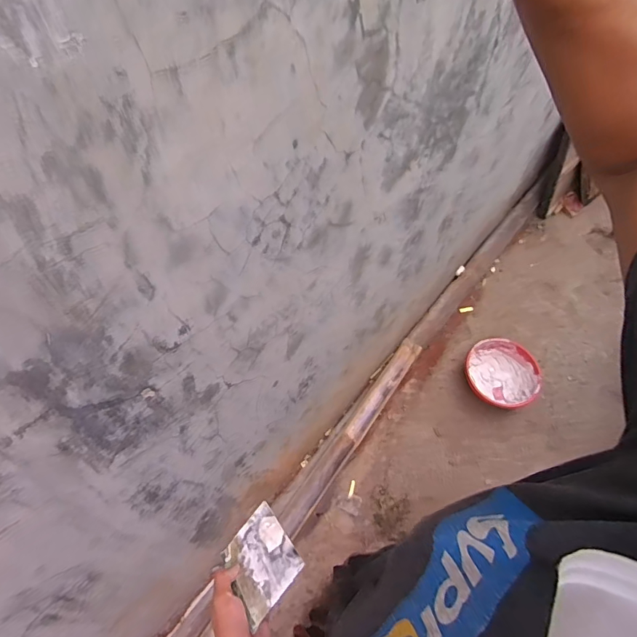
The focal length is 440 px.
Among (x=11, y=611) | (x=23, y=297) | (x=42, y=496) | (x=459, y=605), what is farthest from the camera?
(x=11, y=611)

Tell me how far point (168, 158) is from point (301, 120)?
167mm

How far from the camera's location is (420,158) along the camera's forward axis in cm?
76.8

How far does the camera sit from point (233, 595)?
0.48 meters

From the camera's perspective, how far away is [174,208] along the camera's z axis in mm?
383

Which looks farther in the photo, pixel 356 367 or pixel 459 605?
pixel 356 367

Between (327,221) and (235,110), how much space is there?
25.8 centimetres

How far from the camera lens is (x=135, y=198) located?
1.134ft

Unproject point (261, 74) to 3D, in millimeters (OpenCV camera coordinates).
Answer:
(-49, -211, 377)

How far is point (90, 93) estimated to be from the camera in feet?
0.91

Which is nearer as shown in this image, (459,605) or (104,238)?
(459,605)

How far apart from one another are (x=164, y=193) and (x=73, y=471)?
0.32 metres

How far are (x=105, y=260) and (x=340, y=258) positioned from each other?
43.4cm

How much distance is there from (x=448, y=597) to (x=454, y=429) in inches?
47.31

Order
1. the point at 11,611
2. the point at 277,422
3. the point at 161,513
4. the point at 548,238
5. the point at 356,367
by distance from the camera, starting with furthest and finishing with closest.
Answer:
the point at 548,238 → the point at 356,367 → the point at 277,422 → the point at 161,513 → the point at 11,611

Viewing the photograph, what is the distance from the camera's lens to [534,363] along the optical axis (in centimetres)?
142.7

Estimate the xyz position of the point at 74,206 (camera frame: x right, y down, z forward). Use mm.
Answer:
(-173, -79, 309)

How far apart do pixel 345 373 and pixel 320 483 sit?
0.34m

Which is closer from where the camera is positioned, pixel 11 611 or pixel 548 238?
pixel 11 611

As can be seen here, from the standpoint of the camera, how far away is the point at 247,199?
45.3 cm

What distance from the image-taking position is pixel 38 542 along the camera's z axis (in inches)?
19.06

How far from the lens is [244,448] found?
2.784ft

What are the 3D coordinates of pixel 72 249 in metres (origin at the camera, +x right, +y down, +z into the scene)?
(-0.184, -0.051, 0.327)
